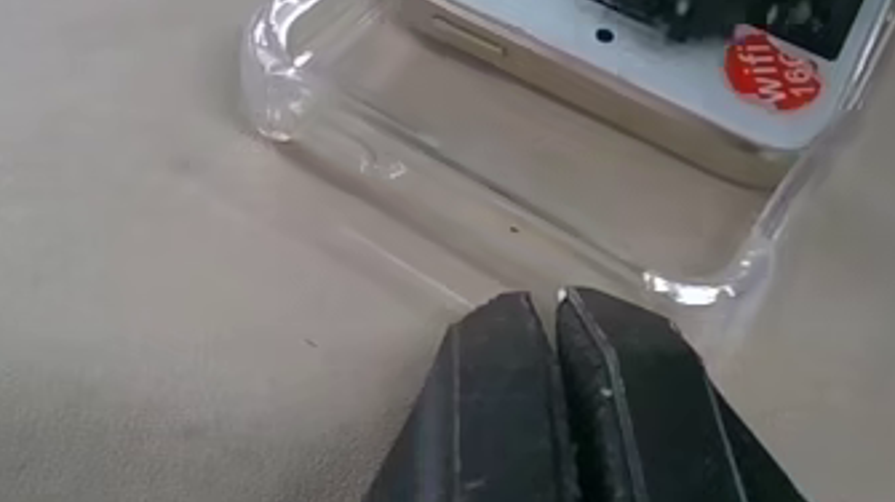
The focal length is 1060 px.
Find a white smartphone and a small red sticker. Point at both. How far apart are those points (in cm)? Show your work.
White smartphone: pixel (532, 4), depth ≈ 11.7 cm
Small red sticker: pixel (778, 70), depth ≈ 11.4 cm
Gap across the image ≈ 2.8 cm
Depth gap = 11.7 − 11.4 = 0.3 cm
Distance = √(gap across the image² + depth gap²) = √(2.8² + 0.3²) = 2.8 cm
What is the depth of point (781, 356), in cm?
10.8
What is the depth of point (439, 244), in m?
0.11
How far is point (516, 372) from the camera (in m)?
0.08
